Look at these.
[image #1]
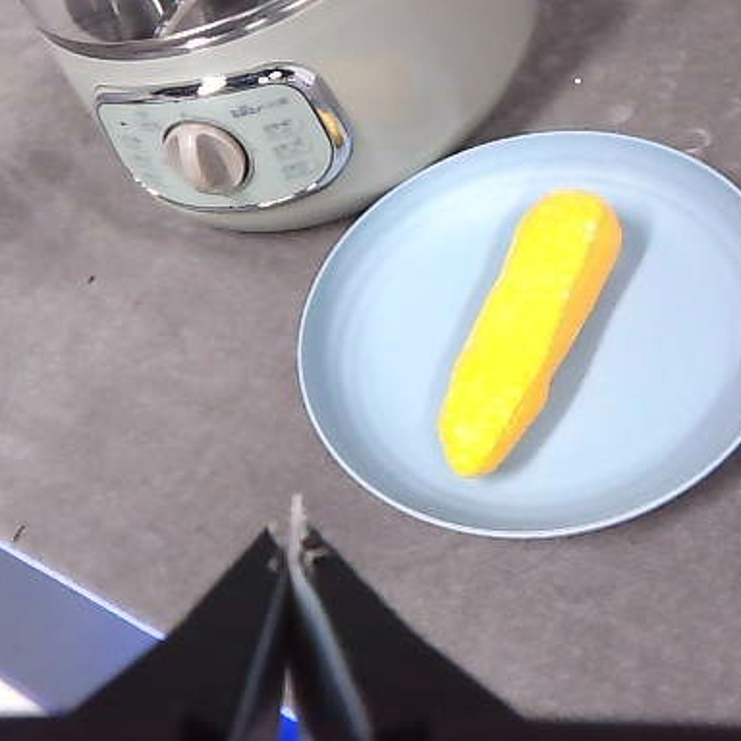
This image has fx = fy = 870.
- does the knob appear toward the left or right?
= left
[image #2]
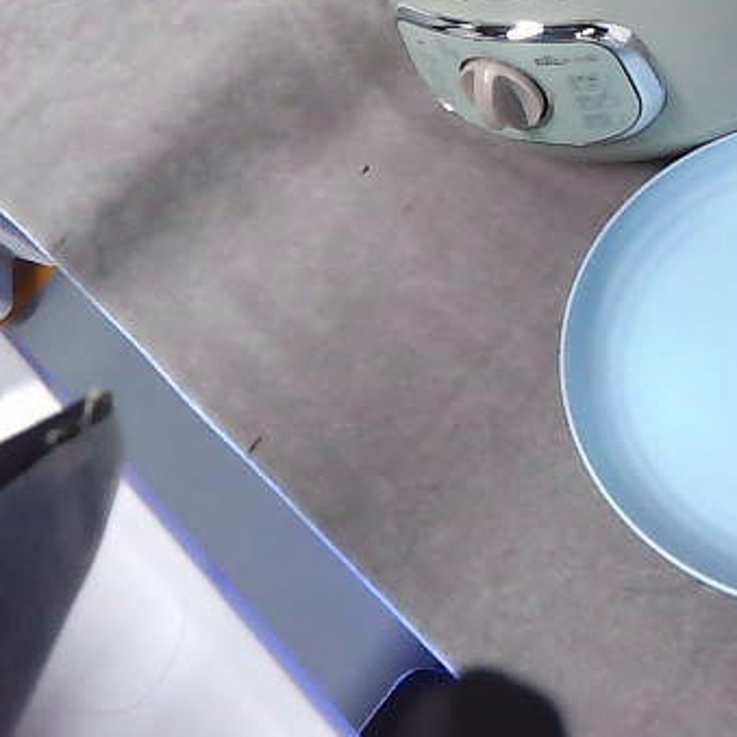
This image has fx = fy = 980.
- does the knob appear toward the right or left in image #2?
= right
